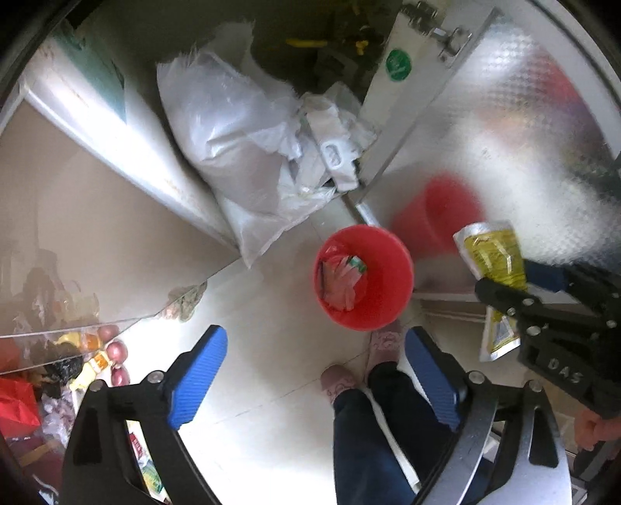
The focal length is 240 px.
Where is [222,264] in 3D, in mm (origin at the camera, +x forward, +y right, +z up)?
(613, -251, -10)

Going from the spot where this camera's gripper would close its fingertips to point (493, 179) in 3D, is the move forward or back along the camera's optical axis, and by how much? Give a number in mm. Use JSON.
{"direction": "forward", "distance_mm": 102}

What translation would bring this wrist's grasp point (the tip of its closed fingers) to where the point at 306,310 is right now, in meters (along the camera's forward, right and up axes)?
(0.568, -0.024, -0.113)

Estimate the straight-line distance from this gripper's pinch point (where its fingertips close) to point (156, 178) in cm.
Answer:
21.6

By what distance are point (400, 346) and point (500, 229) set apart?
639 mm

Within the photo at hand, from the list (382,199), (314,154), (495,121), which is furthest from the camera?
(382,199)

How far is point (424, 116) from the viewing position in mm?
276

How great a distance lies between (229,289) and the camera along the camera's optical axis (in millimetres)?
686

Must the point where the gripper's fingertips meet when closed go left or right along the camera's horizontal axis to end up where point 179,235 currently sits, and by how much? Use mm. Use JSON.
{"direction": "left", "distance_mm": 202}

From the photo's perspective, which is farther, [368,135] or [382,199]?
[382,199]

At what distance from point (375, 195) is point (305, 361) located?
520 millimetres

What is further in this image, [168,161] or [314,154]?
[314,154]

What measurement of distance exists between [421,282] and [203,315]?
2.131 feet

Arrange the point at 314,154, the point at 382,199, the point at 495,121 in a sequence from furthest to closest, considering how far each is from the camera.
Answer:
the point at 382,199 → the point at 314,154 → the point at 495,121

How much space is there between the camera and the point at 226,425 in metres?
0.632

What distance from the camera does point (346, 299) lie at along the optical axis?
2.225 feet

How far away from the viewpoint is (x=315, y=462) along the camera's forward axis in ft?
2.084

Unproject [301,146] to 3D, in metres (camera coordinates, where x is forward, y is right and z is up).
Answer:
(0.483, -0.029, 0.254)

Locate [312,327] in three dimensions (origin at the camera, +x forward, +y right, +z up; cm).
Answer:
(69.5, -0.7, -20.0)

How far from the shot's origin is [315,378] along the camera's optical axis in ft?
2.225

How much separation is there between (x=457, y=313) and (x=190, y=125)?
24.98 inches

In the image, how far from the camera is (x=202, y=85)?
21.3 cm

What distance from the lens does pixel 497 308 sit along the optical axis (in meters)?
0.114

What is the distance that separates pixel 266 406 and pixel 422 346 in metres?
0.744

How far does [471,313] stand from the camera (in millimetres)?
423

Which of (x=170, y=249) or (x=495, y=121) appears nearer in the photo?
(x=495, y=121)

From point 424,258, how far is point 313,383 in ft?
1.632
